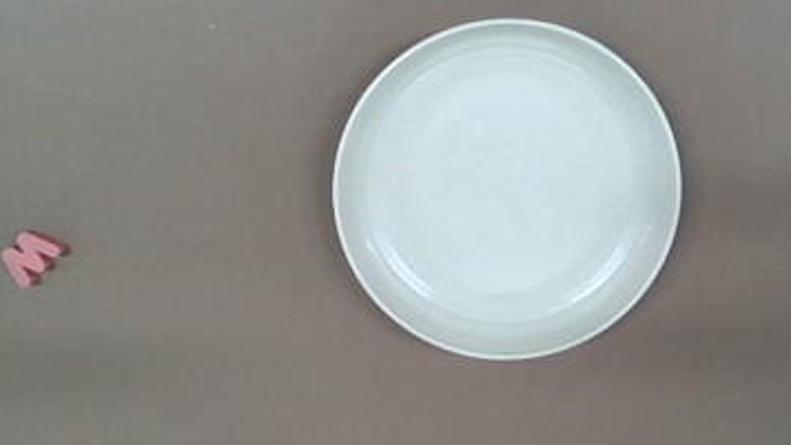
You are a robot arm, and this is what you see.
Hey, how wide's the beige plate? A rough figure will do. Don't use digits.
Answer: One hundred ninety-nine millimetres
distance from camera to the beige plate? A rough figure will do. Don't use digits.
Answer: Five hundred six millimetres
